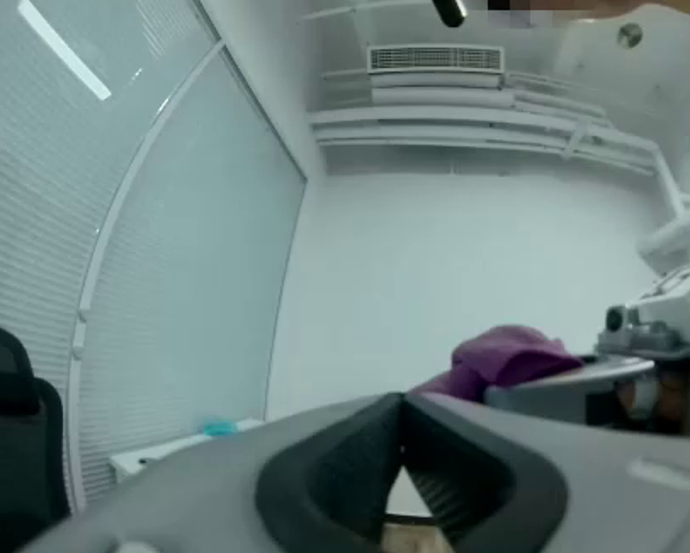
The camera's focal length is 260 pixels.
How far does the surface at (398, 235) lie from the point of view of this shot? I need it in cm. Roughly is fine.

The depth is 164 cm.

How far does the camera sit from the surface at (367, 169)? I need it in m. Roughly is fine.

Roughly 1.92 m.

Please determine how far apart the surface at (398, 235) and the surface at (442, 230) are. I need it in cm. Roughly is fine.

About 30 cm.

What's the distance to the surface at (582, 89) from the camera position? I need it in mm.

Roughly 1066 mm from the viewpoint.

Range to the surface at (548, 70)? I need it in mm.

About 1133 mm.

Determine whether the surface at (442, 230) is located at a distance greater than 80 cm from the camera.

yes

